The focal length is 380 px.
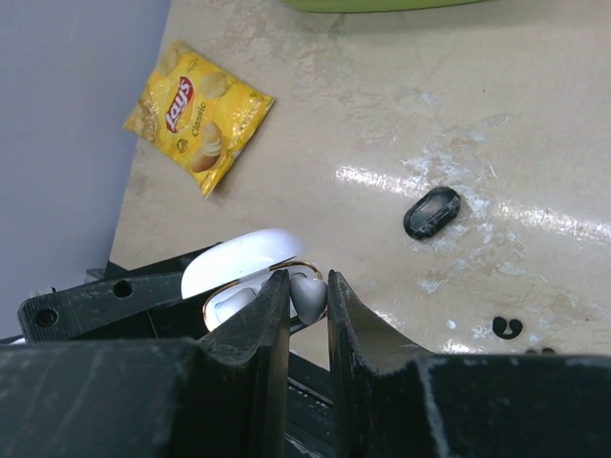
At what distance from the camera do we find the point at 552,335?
0.358 meters

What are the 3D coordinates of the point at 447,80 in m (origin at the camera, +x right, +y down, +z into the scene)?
(0.151, -0.174, 0.420)

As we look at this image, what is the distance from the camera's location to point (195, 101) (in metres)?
0.559

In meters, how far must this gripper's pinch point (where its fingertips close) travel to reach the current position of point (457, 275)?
0.298

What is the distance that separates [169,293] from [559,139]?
0.385m

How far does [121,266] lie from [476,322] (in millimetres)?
579

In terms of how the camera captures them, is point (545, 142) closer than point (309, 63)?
Yes

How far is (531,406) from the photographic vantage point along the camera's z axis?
3.0 cm

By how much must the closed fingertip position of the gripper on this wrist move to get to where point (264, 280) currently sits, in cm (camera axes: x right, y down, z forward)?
(-1.8, 0.0, 0.1)

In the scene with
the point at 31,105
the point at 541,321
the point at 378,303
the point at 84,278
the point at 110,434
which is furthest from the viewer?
the point at 84,278

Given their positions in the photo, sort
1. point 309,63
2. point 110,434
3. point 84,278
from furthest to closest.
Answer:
point 84,278
point 309,63
point 110,434

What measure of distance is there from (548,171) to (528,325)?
0.506 feet

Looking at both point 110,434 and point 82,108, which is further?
point 82,108

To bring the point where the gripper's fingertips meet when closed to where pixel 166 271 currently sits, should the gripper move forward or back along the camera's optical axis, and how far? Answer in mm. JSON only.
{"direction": "forward", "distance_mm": 38}

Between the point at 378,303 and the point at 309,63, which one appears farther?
the point at 309,63

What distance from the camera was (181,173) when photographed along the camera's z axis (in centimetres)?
60.5

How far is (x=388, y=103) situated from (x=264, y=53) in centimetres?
21.2

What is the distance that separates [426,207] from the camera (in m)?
0.398

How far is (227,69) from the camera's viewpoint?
0.573 meters

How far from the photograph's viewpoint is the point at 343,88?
0.480m

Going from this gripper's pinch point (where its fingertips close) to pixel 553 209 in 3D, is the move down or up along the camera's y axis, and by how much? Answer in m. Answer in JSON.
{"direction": "up", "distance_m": 0.043}

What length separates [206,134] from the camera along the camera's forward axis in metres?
0.555

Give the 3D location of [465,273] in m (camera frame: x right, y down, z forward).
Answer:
(0.162, 0.041, 0.398)

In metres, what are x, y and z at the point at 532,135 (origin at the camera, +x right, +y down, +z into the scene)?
(0.222, -0.101, 0.377)

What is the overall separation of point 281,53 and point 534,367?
1.863ft

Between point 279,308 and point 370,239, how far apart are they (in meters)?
0.356

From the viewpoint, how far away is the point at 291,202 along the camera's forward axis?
1.655ft
